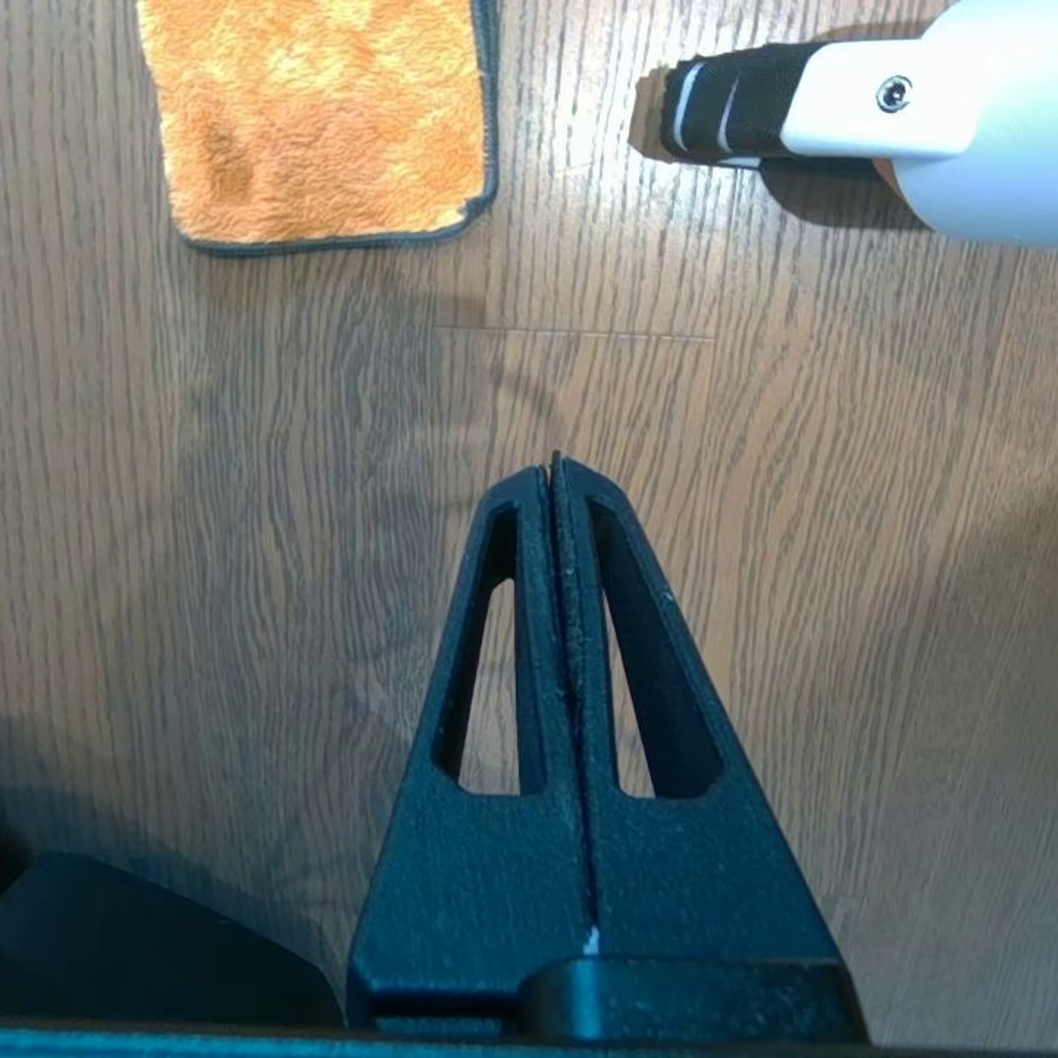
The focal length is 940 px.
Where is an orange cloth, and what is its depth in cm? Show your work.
Position in the image: (316, 90)
Edges: (162, 124), (483, 107)
Size in pixels = sqrt((483 - 162)**2 + (124 - 107)**2) = 321 px
Physical size ~ 13.6 cm
Depth = focal length * physical size / size in pixels = 940 * 13.6 / 321 = 39.8 cm
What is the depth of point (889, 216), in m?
0.405
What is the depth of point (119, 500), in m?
0.463
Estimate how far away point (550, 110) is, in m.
0.393
